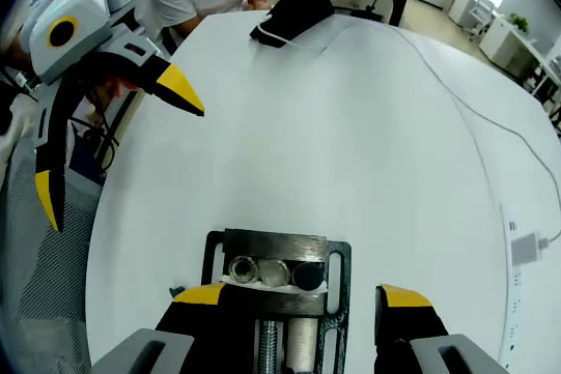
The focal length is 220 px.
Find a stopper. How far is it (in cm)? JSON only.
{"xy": [308, 277], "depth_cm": 13.0}
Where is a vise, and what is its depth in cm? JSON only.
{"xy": [276, 246], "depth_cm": 15.8}
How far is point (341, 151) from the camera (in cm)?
24.5
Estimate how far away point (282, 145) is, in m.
0.24
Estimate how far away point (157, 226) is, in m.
0.20
